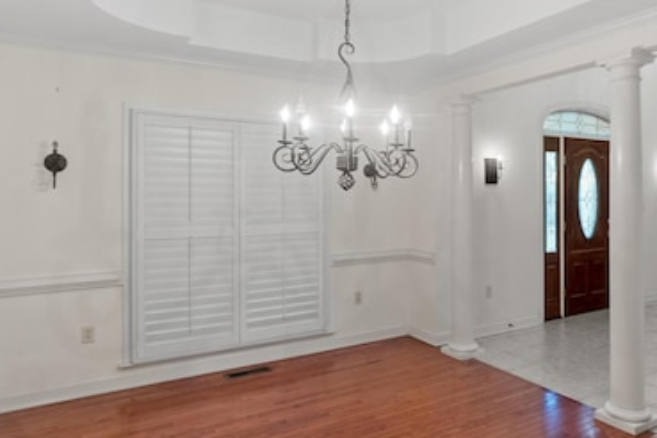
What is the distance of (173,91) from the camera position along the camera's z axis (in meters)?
4.46

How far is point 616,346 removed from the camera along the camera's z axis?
3244mm

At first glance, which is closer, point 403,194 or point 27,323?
point 27,323

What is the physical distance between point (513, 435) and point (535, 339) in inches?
86.9

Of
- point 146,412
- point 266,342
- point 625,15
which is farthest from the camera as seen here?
point 266,342

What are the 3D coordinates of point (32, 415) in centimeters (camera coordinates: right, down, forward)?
(-193, 131, 399)

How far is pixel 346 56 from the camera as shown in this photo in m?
4.47

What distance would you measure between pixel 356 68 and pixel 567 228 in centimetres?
325

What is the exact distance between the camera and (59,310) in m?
4.22

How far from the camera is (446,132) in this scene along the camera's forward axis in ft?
16.0

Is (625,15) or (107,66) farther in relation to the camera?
(107,66)

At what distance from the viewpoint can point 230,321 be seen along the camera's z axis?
469cm

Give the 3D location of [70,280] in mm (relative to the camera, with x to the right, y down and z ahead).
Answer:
(-1818, 432, 4222)

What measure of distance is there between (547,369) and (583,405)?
0.75 meters

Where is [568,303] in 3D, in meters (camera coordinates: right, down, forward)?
(2.88, 1.01, 5.98)

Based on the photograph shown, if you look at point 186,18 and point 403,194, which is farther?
point 403,194

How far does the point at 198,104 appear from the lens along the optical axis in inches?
179

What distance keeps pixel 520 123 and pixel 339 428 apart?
12.1 ft

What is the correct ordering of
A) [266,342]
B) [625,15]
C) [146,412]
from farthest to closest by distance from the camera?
[266,342] → [146,412] → [625,15]

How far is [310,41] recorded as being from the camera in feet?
14.8

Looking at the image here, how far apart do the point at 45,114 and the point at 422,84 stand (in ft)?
10.2

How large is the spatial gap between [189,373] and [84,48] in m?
2.61

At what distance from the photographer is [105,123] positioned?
14.0ft
